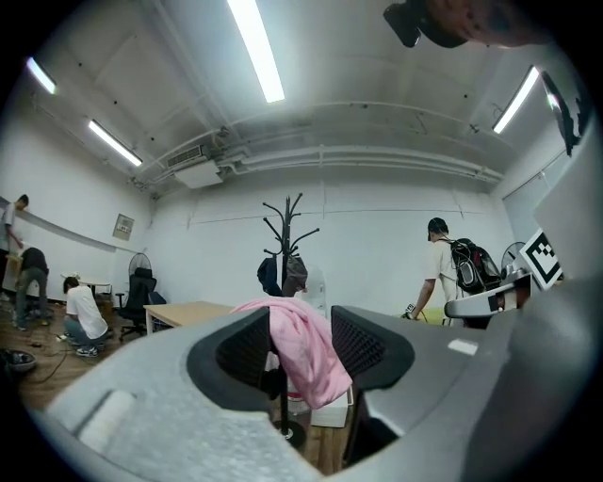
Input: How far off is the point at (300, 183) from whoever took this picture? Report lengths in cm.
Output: about 228.5 cm
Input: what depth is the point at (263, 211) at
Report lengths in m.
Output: about 2.240 m
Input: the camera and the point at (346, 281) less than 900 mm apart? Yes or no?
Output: no
